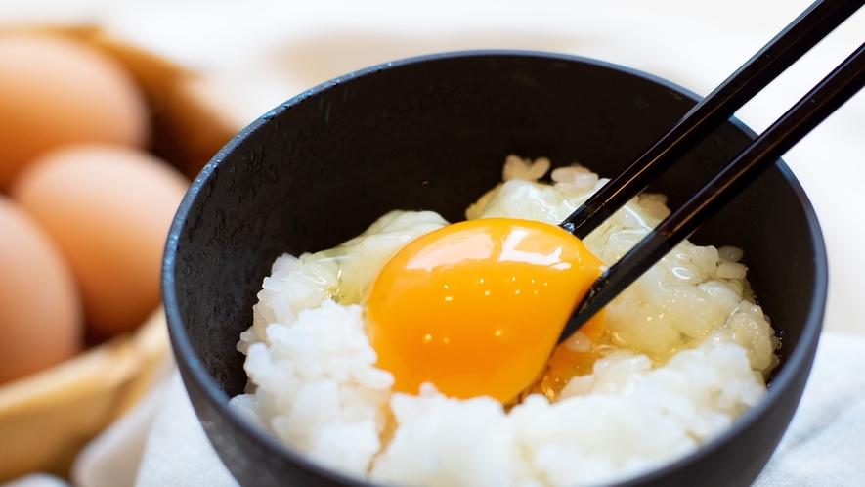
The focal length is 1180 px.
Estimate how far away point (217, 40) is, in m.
0.384
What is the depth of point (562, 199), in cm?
21.5
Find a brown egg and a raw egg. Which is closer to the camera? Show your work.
Brown egg: pixel (106, 224), depth: about 31.0 cm
Raw egg: pixel (478, 306), depth: about 19.2 cm
Comparison: 19.2 < 31.0
Closer: raw egg
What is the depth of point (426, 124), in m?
0.216
